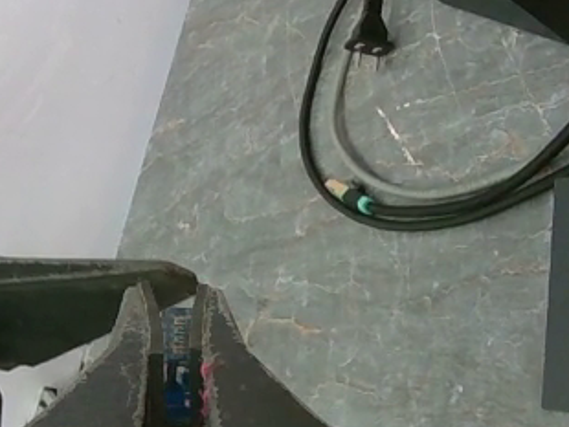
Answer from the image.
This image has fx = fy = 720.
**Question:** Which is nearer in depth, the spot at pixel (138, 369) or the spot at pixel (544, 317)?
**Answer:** The spot at pixel (138, 369)

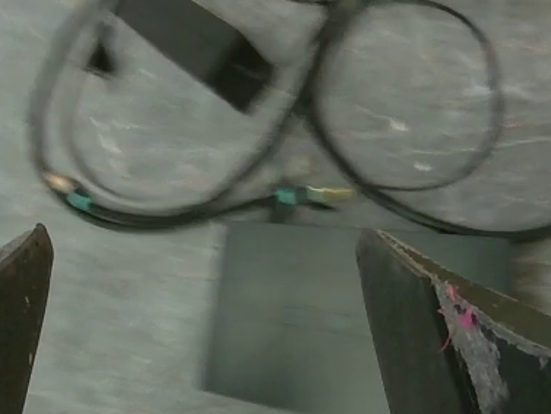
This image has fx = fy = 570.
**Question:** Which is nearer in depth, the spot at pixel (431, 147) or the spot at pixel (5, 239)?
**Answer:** The spot at pixel (431, 147)

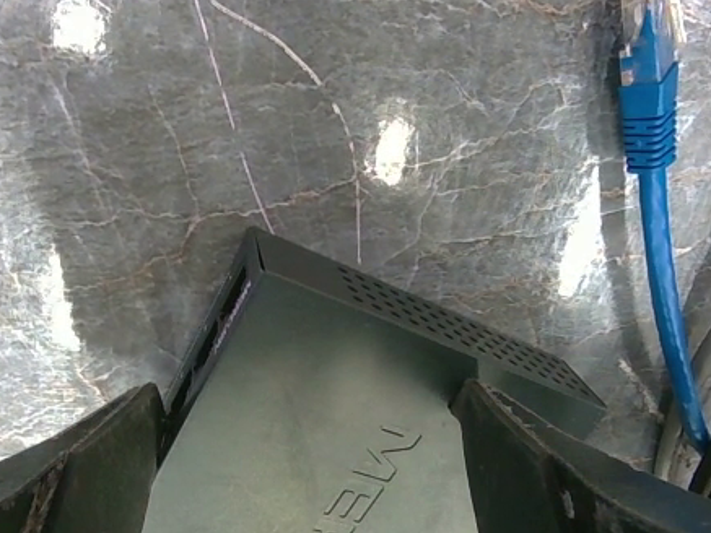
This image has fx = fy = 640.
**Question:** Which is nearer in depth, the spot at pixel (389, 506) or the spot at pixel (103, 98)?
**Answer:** The spot at pixel (103, 98)

